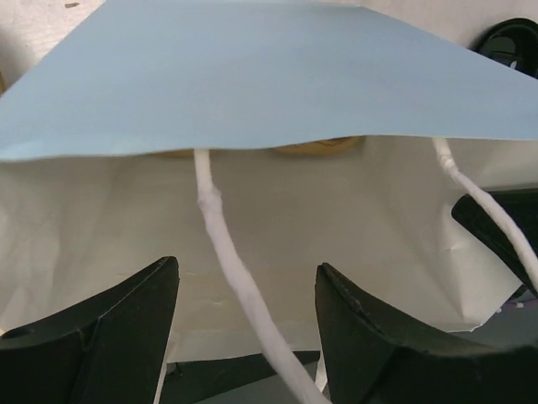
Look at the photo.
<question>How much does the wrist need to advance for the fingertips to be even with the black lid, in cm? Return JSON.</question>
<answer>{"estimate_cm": 33.1}</answer>
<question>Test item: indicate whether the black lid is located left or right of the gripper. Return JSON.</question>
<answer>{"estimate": "right"}</answer>
